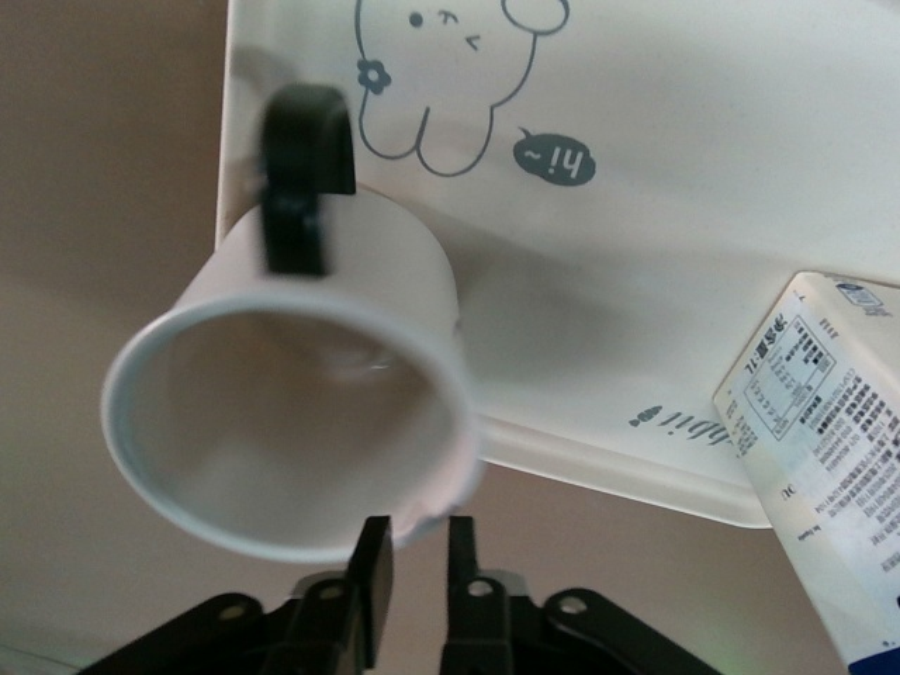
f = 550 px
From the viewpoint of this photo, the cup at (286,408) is 20 centimetres away.
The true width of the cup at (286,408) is 9 centimetres.
